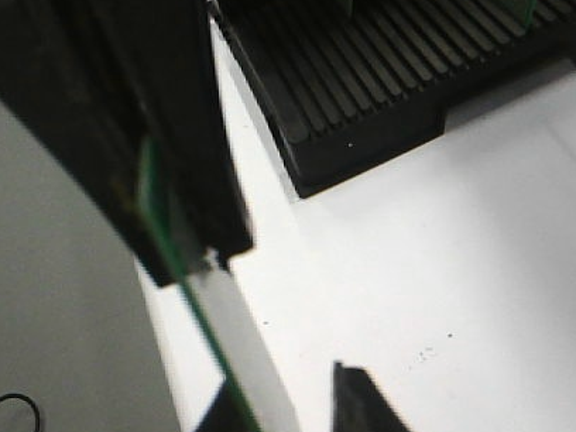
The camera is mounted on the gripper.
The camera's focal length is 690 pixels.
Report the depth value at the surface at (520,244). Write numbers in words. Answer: three hundred fifty-four millimetres
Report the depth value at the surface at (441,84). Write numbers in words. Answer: three hundred eighty-six millimetres
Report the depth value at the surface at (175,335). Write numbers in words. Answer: three hundred seventy-five millimetres
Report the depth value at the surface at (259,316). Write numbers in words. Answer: three hundred sixty-nine millimetres
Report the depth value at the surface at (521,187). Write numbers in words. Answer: three hundred seventy-three millimetres
